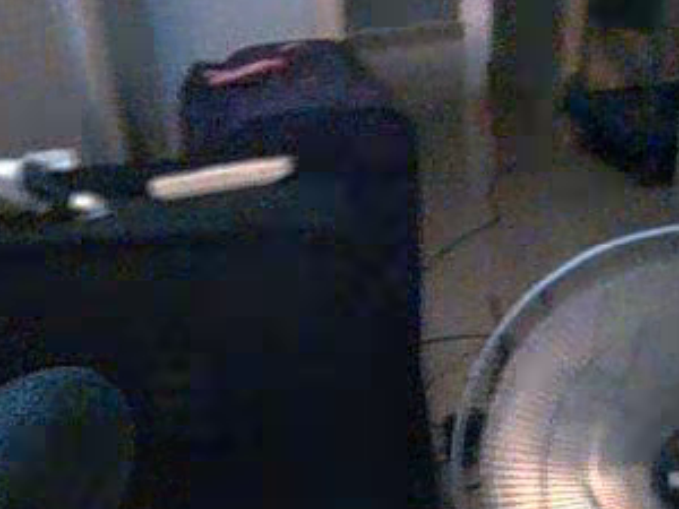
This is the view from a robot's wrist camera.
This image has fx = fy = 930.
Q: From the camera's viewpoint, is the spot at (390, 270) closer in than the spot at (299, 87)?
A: yep
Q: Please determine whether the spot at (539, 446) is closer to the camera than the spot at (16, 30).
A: yep
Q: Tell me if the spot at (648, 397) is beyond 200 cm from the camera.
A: nope
